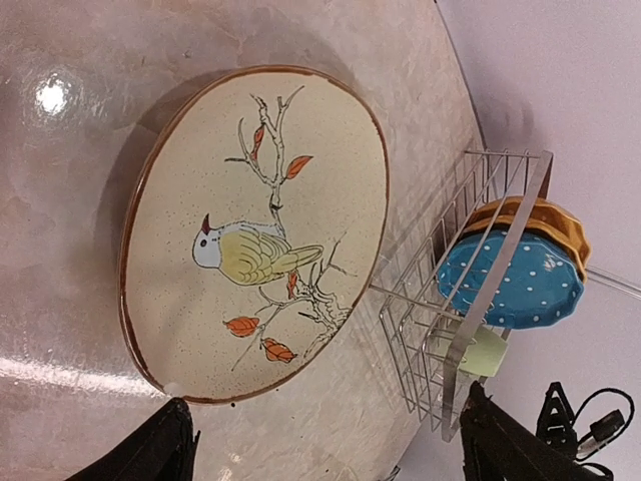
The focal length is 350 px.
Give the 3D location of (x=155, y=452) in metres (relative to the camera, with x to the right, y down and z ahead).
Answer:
(-0.041, 0.052, 0.070)

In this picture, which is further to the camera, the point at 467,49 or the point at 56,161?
the point at 467,49

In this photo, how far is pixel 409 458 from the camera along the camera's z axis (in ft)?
2.89

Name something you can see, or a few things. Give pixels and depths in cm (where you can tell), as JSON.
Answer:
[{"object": "rack", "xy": [471, 301]}, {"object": "plate", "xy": [255, 230], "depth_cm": 19.1}]

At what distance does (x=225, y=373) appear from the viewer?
0.20m

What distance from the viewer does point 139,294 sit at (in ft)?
0.43

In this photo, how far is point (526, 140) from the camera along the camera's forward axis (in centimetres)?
45.9

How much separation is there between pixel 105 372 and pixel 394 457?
0.80 meters

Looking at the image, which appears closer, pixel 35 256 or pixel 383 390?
pixel 35 256

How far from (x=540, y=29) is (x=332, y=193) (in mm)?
286

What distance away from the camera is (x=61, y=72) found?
0.10 m

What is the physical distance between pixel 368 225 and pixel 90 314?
188 millimetres

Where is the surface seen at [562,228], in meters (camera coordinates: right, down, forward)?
(0.291, -0.015, 0.360)

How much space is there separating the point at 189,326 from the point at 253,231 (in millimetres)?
61

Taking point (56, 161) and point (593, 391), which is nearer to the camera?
point (56, 161)

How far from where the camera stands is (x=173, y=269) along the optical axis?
149mm

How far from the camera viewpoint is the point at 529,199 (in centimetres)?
31.8

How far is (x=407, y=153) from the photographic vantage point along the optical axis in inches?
12.37
